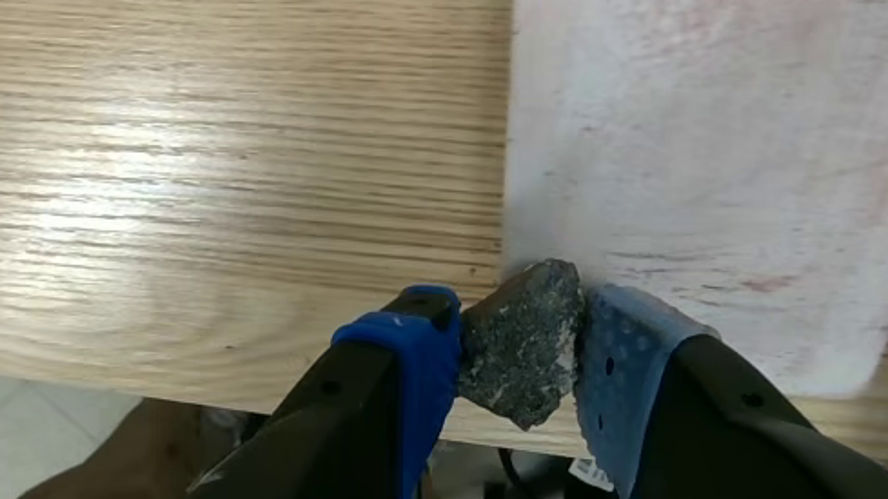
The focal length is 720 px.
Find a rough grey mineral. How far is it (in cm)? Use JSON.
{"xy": [518, 351], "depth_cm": 14.2}
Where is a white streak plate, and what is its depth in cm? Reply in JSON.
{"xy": [723, 113], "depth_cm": 10.2}
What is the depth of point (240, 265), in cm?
14.4
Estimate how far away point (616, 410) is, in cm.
13.1
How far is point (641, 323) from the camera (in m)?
0.119
